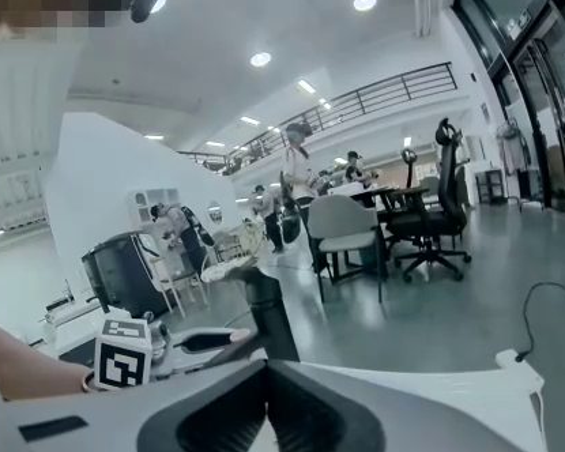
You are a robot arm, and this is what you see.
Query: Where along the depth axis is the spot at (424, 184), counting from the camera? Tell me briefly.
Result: The z-distance from the camera to the spot at (424, 184) is 2.56 m.
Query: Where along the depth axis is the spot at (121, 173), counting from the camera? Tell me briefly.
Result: The z-distance from the camera to the spot at (121, 173) is 2.88 m.
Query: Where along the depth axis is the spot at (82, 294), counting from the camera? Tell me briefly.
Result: The z-distance from the camera to the spot at (82, 294) is 1.60 m.
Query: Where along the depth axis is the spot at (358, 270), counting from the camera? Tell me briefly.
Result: The z-distance from the camera to the spot at (358, 270) is 1.85 m.
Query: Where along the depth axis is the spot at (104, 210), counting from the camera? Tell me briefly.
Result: The z-distance from the camera to the spot at (104, 210) is 2.46 m.
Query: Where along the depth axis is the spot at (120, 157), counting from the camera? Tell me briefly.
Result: The z-distance from the camera to the spot at (120, 157) is 2.91 m.
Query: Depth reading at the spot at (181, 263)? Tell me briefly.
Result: The spot at (181, 263) has a depth from the camera of 3.19 m.
